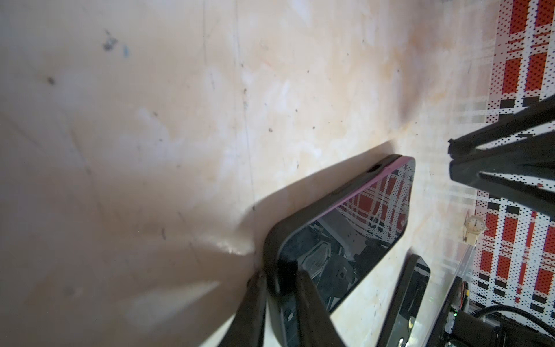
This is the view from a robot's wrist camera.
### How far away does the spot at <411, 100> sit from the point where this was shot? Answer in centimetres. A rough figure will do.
About 18 centimetres.

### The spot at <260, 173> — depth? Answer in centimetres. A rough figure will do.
About 9 centimetres.

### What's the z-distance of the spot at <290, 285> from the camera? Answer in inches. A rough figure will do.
4 inches, roughly.

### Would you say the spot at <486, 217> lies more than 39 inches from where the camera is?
No

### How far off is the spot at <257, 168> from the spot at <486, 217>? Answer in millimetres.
It comes to 758 millimetres.

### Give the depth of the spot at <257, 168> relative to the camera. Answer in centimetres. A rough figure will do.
Somewhere near 9 centimetres.

